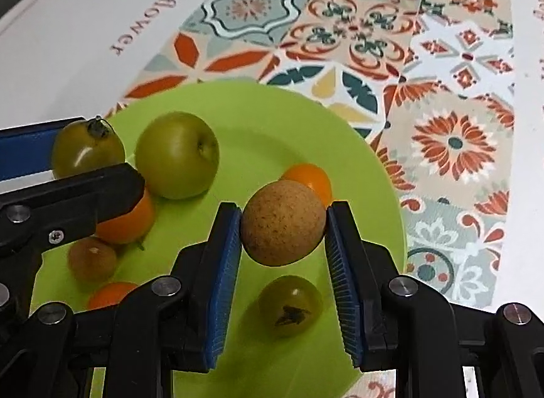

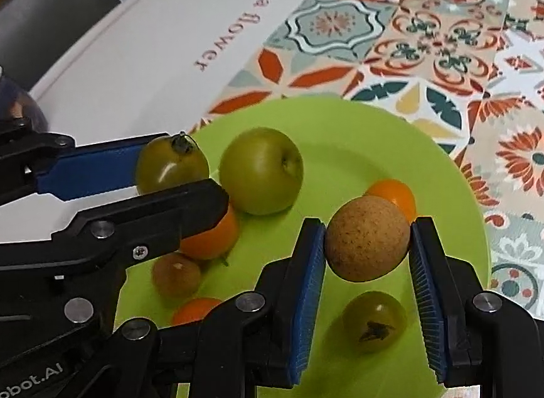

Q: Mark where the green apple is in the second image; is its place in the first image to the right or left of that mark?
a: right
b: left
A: b
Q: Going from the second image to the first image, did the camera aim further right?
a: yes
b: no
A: a
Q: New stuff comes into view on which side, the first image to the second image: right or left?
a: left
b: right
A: a
